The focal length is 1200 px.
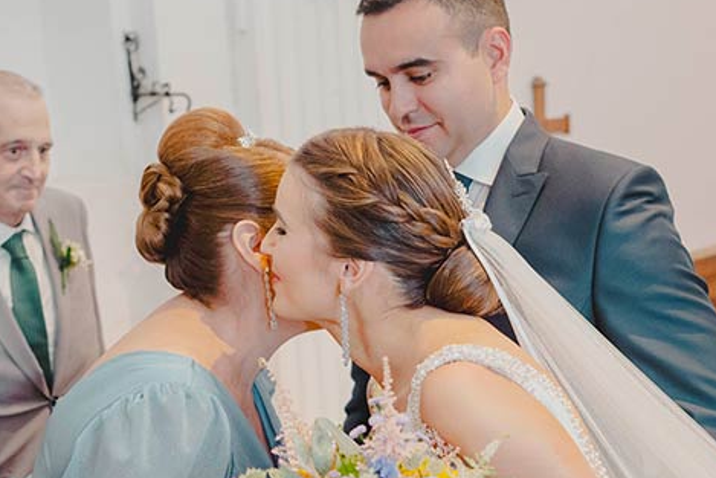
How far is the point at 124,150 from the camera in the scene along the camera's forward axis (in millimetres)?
3414

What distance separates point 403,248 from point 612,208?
0.74 m

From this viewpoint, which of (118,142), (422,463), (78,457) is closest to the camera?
(422,463)

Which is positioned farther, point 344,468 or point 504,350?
point 504,350

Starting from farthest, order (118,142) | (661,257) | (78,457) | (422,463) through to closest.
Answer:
(118,142), (661,257), (78,457), (422,463)

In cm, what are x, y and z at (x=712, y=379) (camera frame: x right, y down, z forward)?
(63, 25, 215)

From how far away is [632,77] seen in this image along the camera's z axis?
497cm

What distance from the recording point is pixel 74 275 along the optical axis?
2960mm

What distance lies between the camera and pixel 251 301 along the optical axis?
1.73m

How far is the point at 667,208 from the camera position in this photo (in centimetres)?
226

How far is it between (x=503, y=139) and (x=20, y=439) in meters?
1.33

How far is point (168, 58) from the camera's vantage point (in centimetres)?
334

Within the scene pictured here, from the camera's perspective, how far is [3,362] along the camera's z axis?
8.95ft

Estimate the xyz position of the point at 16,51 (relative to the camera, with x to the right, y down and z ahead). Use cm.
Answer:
(-100, -55, 351)

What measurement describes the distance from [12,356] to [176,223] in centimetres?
120

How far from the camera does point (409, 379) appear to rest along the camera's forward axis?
1579 millimetres

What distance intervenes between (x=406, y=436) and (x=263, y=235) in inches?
19.7

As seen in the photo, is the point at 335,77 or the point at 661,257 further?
the point at 335,77

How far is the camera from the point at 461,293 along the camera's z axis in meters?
1.60

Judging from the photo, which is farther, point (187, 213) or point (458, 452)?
point (187, 213)

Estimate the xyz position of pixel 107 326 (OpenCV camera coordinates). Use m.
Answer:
(-0.74, 0.26, 3.48)

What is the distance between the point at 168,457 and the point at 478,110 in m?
1.14

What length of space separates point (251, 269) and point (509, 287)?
0.37 meters
